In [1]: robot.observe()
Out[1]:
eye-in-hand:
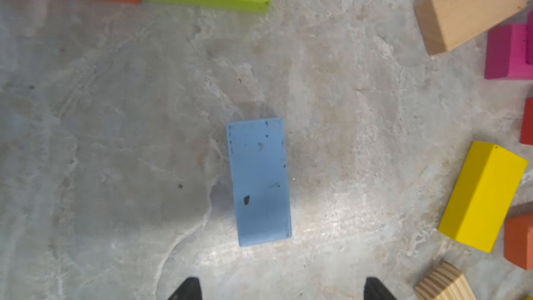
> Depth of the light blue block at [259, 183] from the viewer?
12.8 centimeters, roughly.
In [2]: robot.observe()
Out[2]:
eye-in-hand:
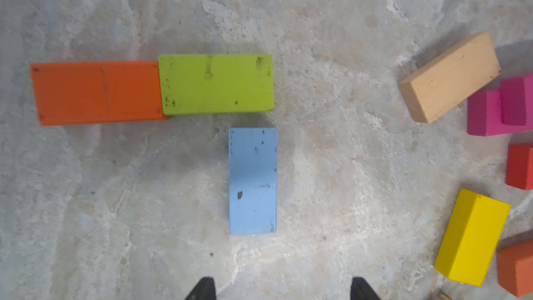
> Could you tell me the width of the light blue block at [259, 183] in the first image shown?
Close to 2.8 centimeters.
